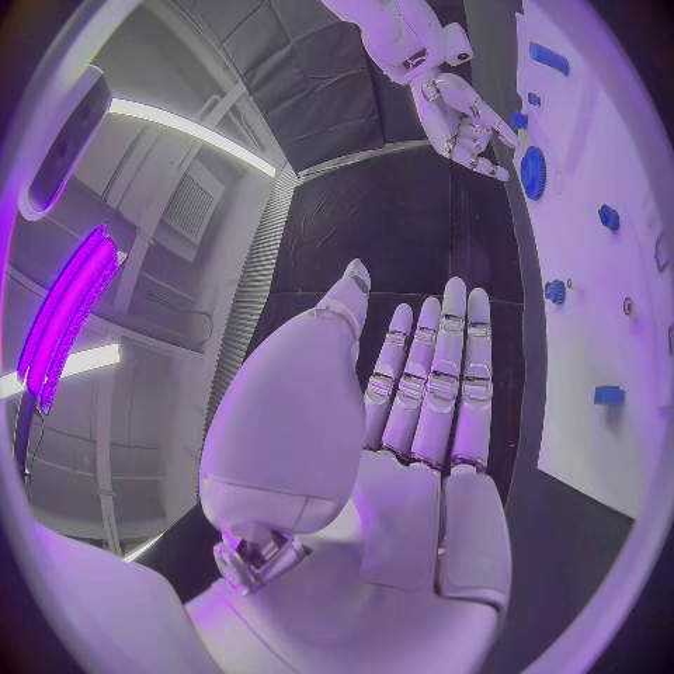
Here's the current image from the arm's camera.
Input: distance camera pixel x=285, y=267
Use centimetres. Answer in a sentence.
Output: Measured from the camera, pixel x=285, y=267 is 117.8 centimetres away.
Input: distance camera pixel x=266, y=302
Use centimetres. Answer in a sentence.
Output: Measured from the camera, pixel x=266, y=302 is 119.2 centimetres away.
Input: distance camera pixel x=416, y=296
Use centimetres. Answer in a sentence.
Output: Measured from the camera, pixel x=416, y=296 is 72.2 centimetres away.
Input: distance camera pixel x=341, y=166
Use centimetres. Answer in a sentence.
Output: Measured from the camera, pixel x=341, y=166 is 117.6 centimetres away.
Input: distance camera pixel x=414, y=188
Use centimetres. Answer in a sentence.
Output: Measured from the camera, pixel x=414, y=188 is 84.2 centimetres away.
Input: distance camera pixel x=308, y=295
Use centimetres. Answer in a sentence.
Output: Measured from the camera, pixel x=308, y=295 is 101.5 centimetres away.
